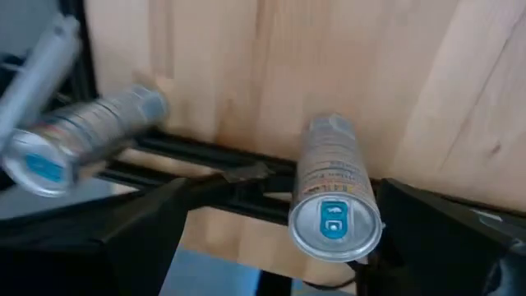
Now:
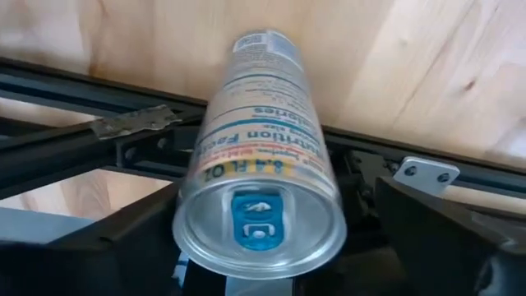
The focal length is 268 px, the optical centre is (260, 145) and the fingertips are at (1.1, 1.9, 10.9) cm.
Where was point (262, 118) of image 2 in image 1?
[335, 167]
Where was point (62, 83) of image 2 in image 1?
[199, 148]
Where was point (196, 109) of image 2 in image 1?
[281, 165]
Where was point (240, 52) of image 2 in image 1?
[316, 129]
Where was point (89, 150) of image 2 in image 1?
[221, 189]
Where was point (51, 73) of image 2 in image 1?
[194, 142]
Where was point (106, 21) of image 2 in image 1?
[230, 112]
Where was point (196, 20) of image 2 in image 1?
[285, 109]
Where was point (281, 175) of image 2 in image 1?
[347, 192]
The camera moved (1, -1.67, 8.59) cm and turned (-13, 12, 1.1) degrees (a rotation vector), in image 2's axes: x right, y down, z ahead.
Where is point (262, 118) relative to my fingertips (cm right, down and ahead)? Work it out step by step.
In image 1: (335, 167)
Lens distortion: small
With the camera's turn undone = (335, 167) rotated by (13, -12, -1.1) degrees = (277, 105)
Disparity in x = 277 − 262 = 15 px
Pixels from centre = 277 − 260 = 17 px
Depth = (focal length × move right − pixels from centre × move ahead) ÷ disparity = (268 × 1 − 17 × 8.59) ÷ 15 = (268 − 146.03) ÷ 15 = 121.97 ÷ 15 = 8.1 cm
Right of the camera = (x − centre x) × depth ÷ focal length = (262 − 260) × 8.1 ÷ 268 = 0.1 cm
Down from the camera = (y − centre y) × depth ÷ focal length = (118 − 145) × 8.1 ÷ 268 = -0.8 cm
Offset = (right, down, depth) − fingertips = (0.1, -0.8, 8.1) − (1.1, 1.9, 10.9) = (-1.0, -2.7, -2.8) cm
Would the fingertips close on that exact spot? no
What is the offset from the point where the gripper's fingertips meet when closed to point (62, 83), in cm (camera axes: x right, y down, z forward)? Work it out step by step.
In image 1: (199, 148)
Lens distortion: small
With the camera's turn undone = (199, 148) rotated by (13, -12, -1.1) degrees = (133, 86)
Disparity in x = 133 − 62 = 71 px
Pixels from centre = 133 − 260 = -127 px
Depth = (focal length × move right − pixels from centre × move ahead) ÷ disparity = (268 × 1 − (-127) × 8.59) ÷ 71 = (268 − (-1090.93)) ÷ 71 = 1358.93 ÷ 71 = 19.1 cm
Right of the camera ≈ -14.3 cm
Down from the camera ≈ -4.5 cm
Offset = (right, down, depth) − fingertips = (-14.3, -4.5, 19.1) − (1.1, 1.9, 10.9) = (-15.4, -6.4, 8.2) cm
Would the fingertips close on that exact spot? no
